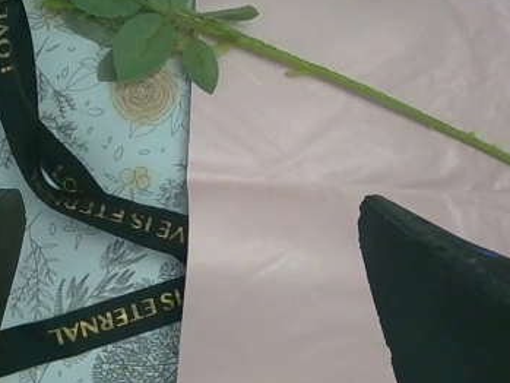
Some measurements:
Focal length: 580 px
[request] Which direction, left or right, aligns the end effector with the black ribbon at (54, 174)?
[reply] left
[request] How far forward along the approach axis does the black ribbon at (54, 174) sit relative to the gripper's fingertips?
[reply] 10.8 cm
